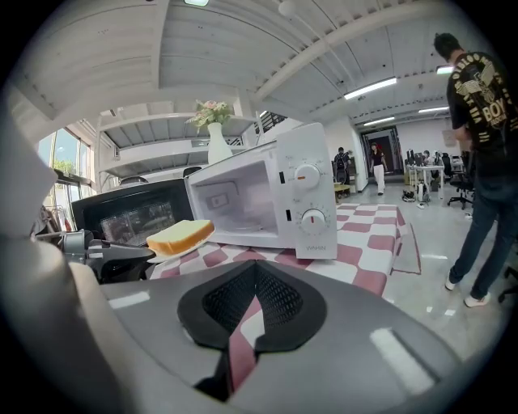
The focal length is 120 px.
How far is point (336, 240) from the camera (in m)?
0.188
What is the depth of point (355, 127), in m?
3.784
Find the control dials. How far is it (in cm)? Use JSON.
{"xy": [307, 175], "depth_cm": 17.2}
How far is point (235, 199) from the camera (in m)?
0.605
